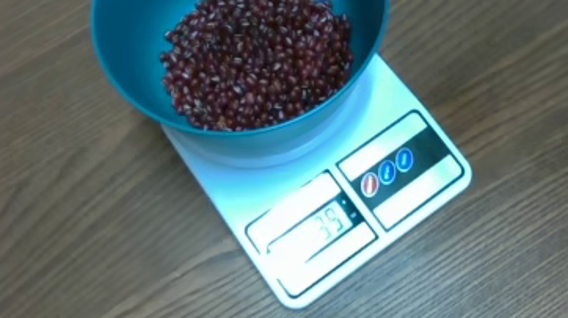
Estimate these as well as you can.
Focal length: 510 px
How far back from the lens is pixel (x=556, y=293)?

Approx. 0.312 meters

What distance separates pixel (x=564, y=24) from the camera?

Approx. 0.377 meters

camera to pixel (x=233, y=38) distance pls

Approx. 0.340 meters

